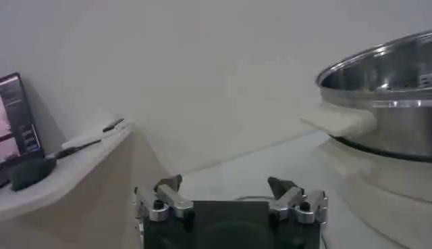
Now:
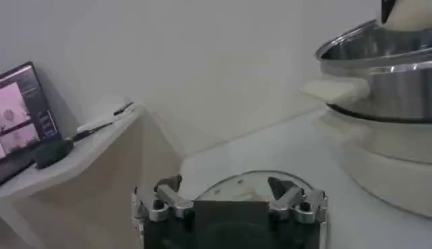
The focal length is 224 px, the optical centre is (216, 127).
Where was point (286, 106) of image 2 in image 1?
[281, 128]
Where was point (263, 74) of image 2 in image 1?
[259, 95]
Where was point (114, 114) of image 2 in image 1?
[103, 131]
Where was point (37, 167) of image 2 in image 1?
[13, 189]
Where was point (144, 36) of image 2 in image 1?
[140, 52]
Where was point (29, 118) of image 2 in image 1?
[10, 131]
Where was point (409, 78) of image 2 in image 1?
[414, 115]
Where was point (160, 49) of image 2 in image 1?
[156, 66]
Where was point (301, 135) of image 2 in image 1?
[296, 159]
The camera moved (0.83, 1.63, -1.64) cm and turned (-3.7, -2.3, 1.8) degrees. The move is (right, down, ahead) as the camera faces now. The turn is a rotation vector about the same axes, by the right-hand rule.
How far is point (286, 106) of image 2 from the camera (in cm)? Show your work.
Match in image 1: (281, 128)
Lens distortion: small
Without the rotation = (281, 128) rotated by (3.7, 2.3, -1.8) degrees = (291, 111)
Disparity in x = 291 - 286 = 5 px, too small to triangulate
Depth ≈ 66.0 cm
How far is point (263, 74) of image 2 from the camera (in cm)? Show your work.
Match in image 1: (259, 95)
Lens distortion: small
Without the rotation = (259, 95) rotated by (3.7, 2.3, -1.8) degrees = (268, 78)
Disparity in x = 268 - 263 = 5 px, too small to triangulate
Depth ≈ 63.1 cm
